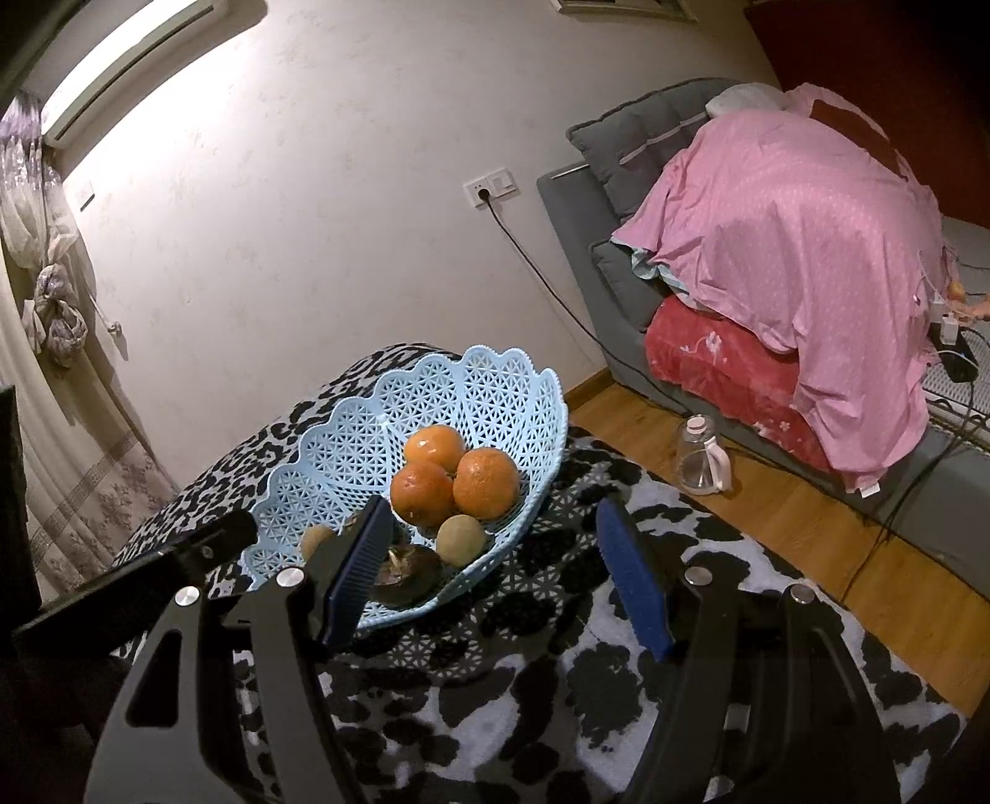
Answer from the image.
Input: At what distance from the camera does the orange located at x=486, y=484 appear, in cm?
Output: 19.3 centimetres.
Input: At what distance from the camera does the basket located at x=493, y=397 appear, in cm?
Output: 26.4 centimetres.
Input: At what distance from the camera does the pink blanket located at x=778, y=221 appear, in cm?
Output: 54.5 centimetres.
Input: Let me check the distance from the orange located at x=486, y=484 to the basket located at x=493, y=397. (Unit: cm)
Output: 8.5 centimetres.
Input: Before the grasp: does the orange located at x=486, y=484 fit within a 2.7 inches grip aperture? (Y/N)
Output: Y.
